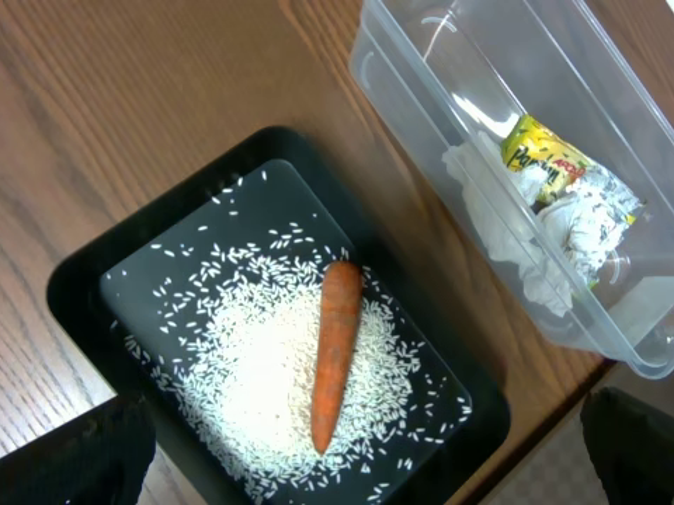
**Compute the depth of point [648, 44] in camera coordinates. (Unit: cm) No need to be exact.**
43 centimeters.

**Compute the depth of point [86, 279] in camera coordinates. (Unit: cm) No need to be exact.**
30 centimeters.

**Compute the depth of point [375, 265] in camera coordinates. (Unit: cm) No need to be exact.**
34 centimeters.

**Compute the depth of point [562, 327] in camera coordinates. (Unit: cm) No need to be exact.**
33 centimeters.

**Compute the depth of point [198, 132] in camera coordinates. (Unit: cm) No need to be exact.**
33 centimeters.

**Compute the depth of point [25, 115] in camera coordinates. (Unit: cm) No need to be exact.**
32 centimeters.

